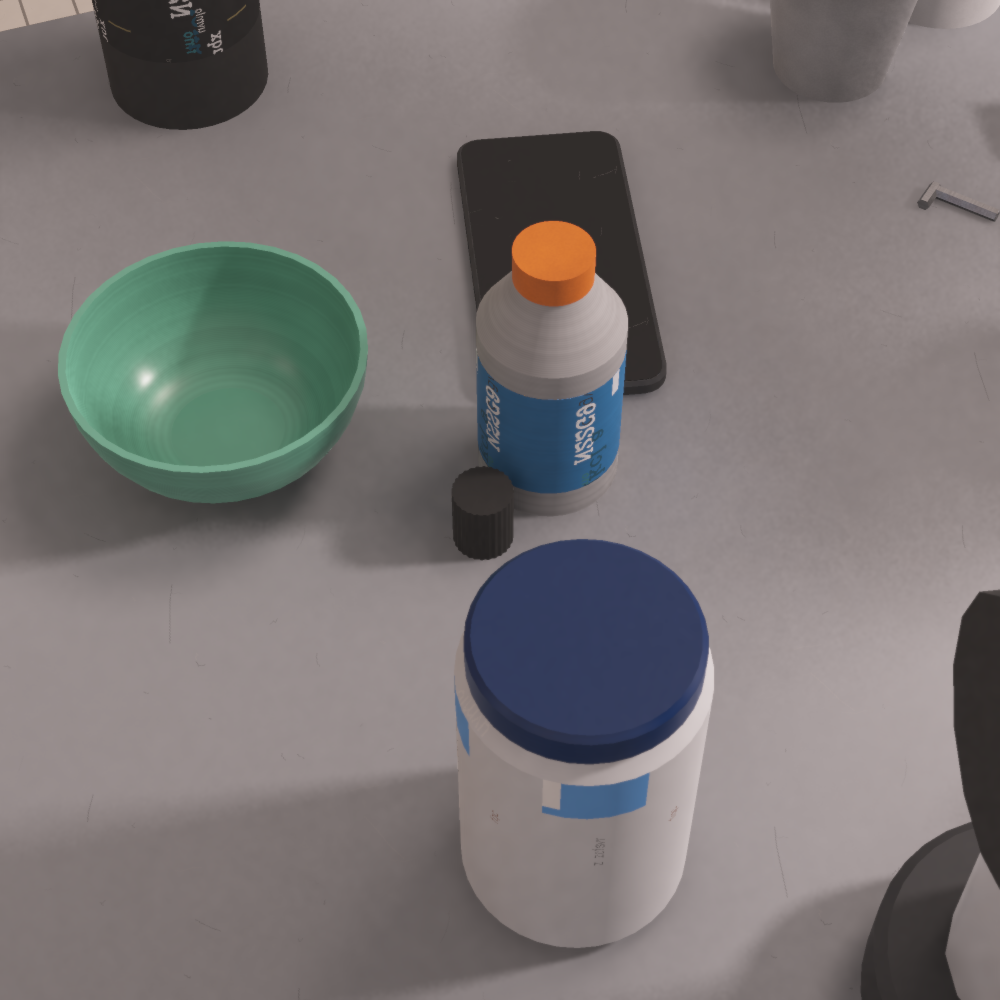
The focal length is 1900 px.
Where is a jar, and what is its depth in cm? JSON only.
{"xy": [580, 739], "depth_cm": 53.8}
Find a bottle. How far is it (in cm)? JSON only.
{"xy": [551, 372], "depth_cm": 68.9}
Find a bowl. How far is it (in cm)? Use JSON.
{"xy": [215, 369], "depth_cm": 79.6}
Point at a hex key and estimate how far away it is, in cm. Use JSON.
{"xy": [956, 201], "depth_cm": 85.9}
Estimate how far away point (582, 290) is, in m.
0.678
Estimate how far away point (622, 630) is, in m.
0.559
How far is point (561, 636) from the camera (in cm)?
55.8
